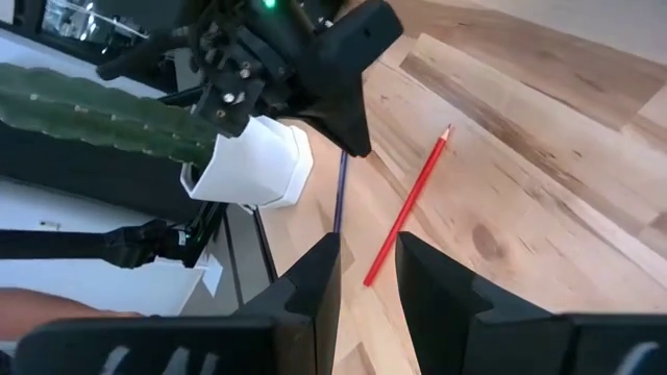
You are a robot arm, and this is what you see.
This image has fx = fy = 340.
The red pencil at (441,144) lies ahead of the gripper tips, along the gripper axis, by 214 millimeters.
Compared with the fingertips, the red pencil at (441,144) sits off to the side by 83 millimeters to the right.
